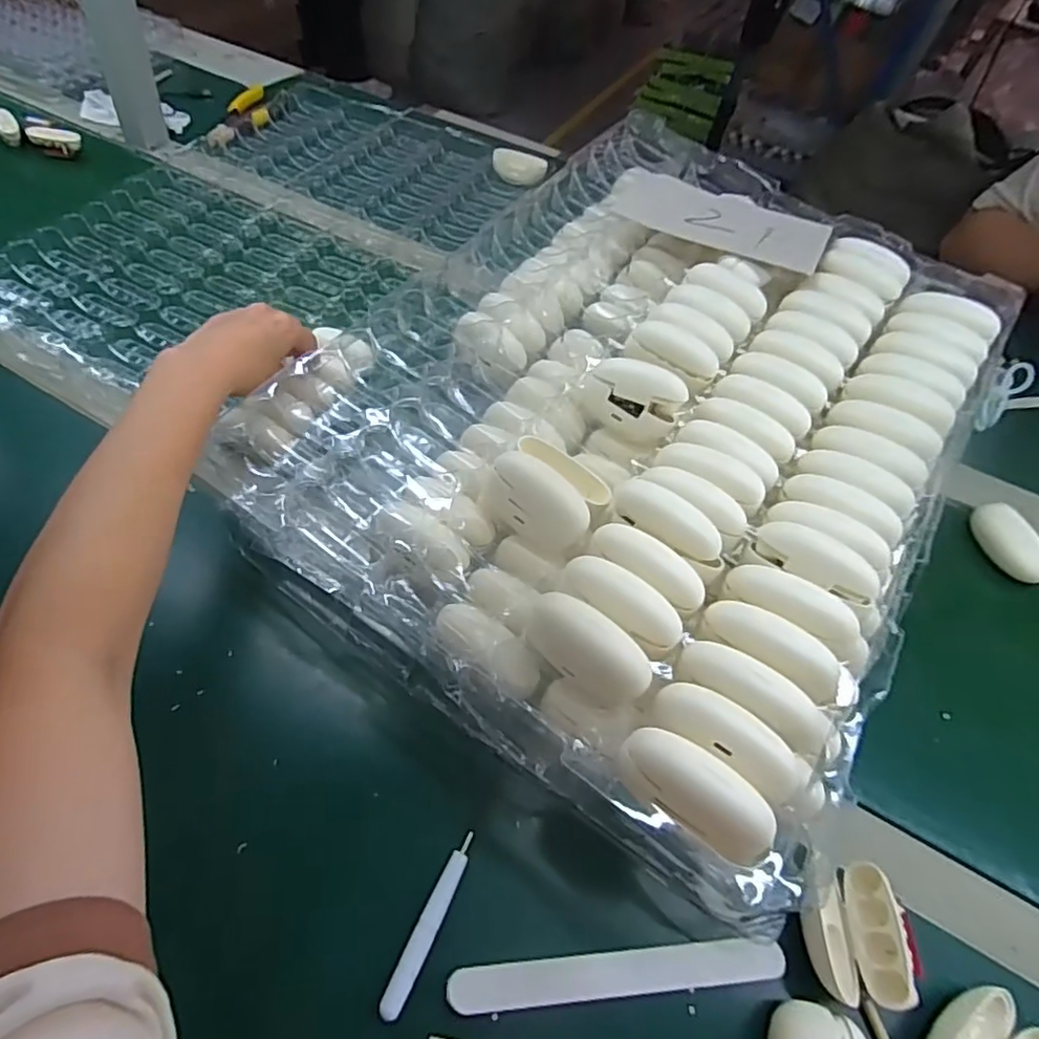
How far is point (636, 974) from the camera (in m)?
0.311
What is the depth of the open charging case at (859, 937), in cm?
32.1
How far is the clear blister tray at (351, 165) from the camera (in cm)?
78.5
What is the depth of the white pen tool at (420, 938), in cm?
32.8
